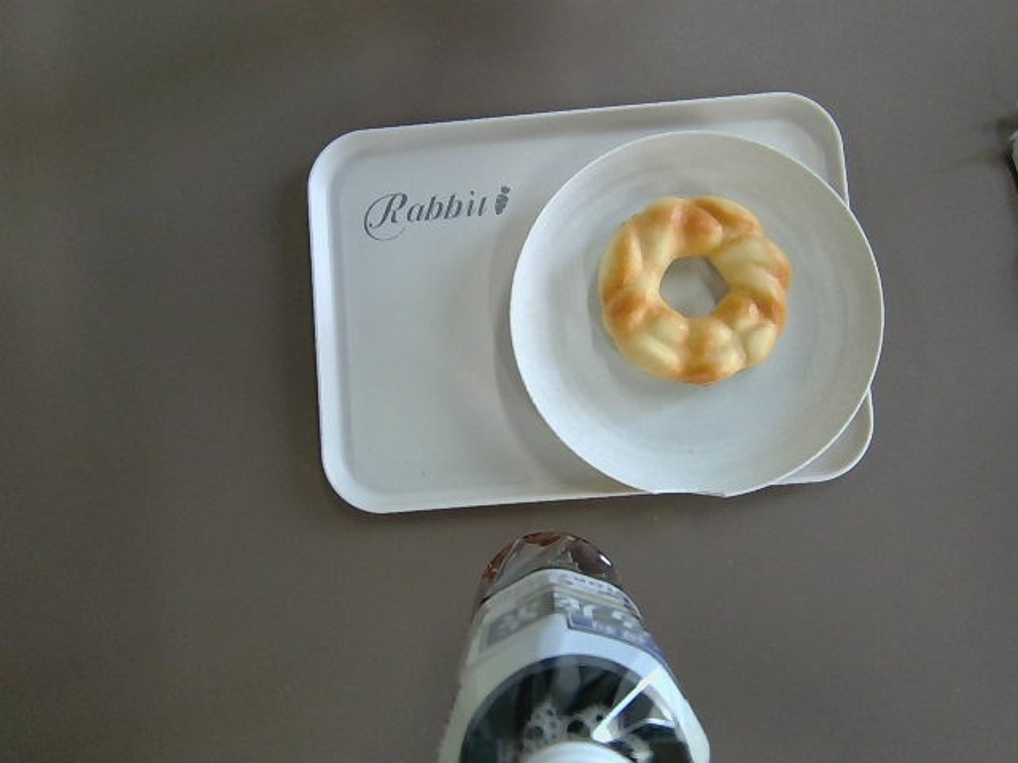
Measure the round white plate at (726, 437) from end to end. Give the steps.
True size ≈ 19.9 cm
Opposite edges: (511, 313), (882, 313)
Apparent size = 882 − 511 = 371 px
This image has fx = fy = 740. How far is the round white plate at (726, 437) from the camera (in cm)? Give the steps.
Distance from the camera = focal length × true size ÷ apparent size = 740 × 19.9 ÷ 371 = 39.7 cm
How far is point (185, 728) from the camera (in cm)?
41.9
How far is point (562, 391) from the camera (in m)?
0.415
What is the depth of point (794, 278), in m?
0.415
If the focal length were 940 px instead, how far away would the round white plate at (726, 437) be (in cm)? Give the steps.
Distance from the camera = focal length × true size ÷ apparent size = 940 × 19.9 ÷ 371 = 50.4 cm
